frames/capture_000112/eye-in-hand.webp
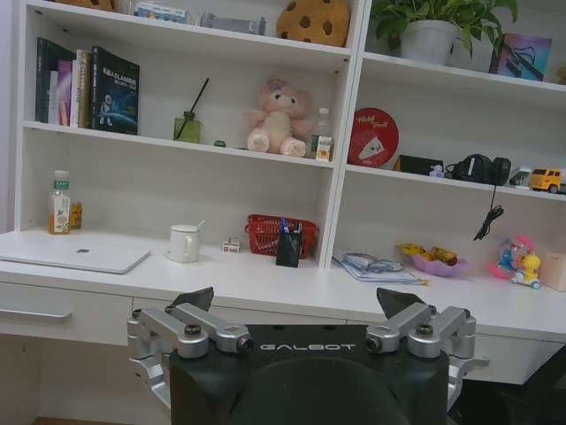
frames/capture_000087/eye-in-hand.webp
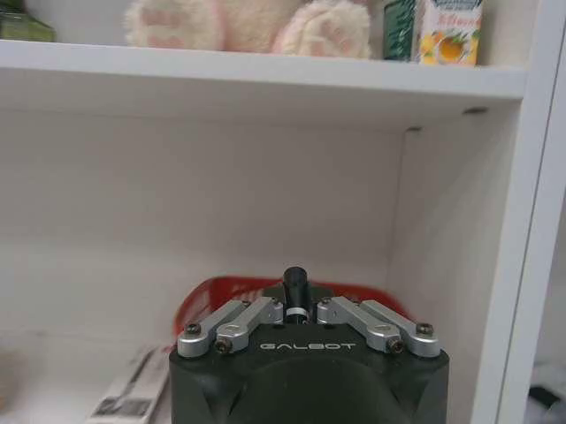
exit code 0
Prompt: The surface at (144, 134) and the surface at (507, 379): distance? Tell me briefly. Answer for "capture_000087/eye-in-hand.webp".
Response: The distance is about 0.460 m.

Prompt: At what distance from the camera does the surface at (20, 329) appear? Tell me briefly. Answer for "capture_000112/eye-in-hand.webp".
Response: It's roughly 0.786 m from the lens.

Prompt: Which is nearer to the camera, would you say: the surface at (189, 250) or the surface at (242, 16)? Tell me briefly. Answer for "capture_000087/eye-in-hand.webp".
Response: Going with the surface at (242, 16).

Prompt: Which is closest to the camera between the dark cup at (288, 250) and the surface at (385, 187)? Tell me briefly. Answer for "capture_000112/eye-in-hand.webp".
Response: I'd say the dark cup at (288, 250).

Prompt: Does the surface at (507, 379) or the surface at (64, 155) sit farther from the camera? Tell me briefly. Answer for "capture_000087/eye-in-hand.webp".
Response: The surface at (64, 155), it's more distant.

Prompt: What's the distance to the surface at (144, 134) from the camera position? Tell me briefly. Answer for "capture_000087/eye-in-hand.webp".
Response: About 0.458 m.

